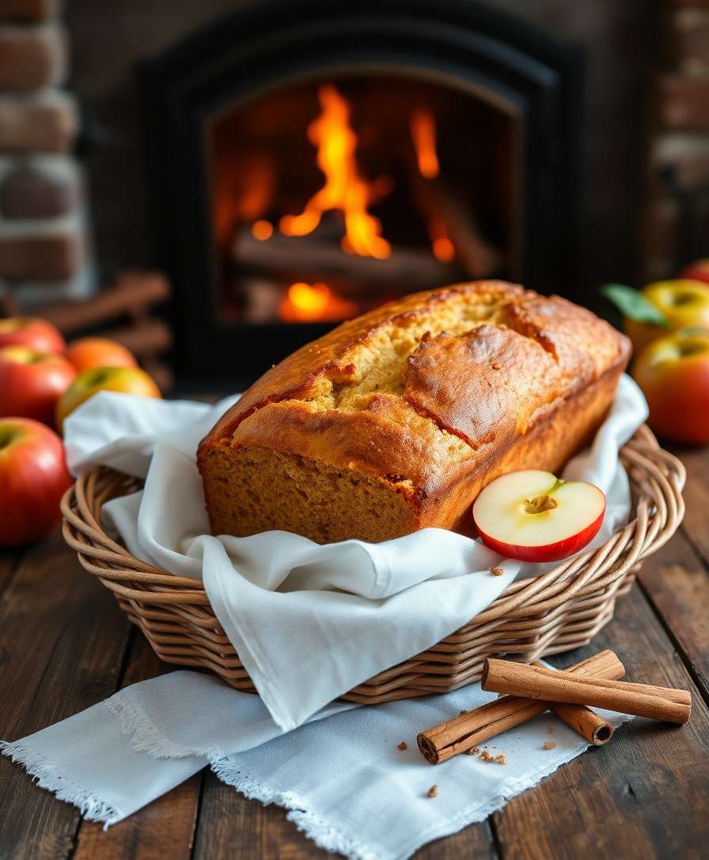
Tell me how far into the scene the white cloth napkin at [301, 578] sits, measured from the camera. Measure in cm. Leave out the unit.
82.4
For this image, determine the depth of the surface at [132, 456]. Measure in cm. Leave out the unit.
95.7
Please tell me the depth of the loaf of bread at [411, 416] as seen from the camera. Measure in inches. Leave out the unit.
33.4
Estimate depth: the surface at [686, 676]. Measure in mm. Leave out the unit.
832
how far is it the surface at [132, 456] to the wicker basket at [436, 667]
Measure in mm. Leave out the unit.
264
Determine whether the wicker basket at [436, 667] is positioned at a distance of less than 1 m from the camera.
Yes.
